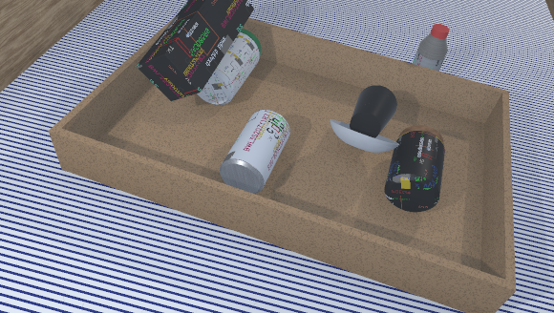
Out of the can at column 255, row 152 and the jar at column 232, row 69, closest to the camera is the can.
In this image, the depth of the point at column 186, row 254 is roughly 57.9 cm.
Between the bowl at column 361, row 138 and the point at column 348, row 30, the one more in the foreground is the bowl at column 361, row 138.
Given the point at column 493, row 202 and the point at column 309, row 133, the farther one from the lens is the point at column 309, row 133.
